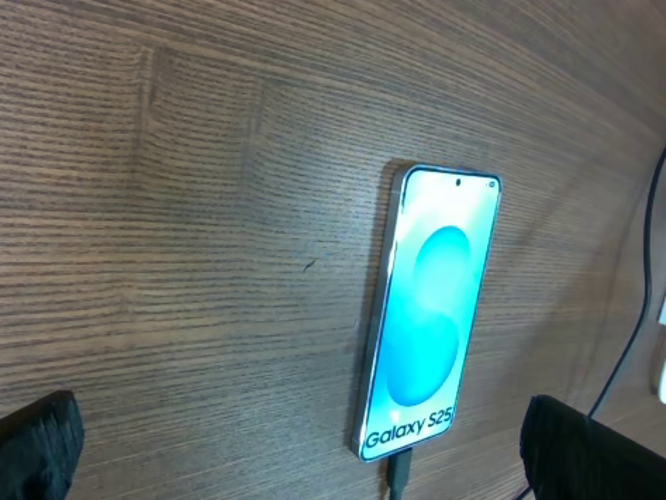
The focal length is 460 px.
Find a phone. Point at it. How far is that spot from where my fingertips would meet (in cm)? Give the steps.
Where the fingertips would meet: at (304, 416), depth ≈ 9.5 cm
Phone: at (444, 199), depth ≈ 20.7 cm
Forward = object depth - fingertip depth = 20.7 - 9.5 = 11.2 cm
Right of the fingertips ≈ 6.2 cm
Down from the fingertips ≈ -5.9 cm
Straight-line distance = √(forward² + right² + down²) = √(11.2² + 6.2² + (-5.9)²) = 14.1 cm
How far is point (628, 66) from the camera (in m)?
0.296
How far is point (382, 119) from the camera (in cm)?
18.6
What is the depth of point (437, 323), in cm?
22.6
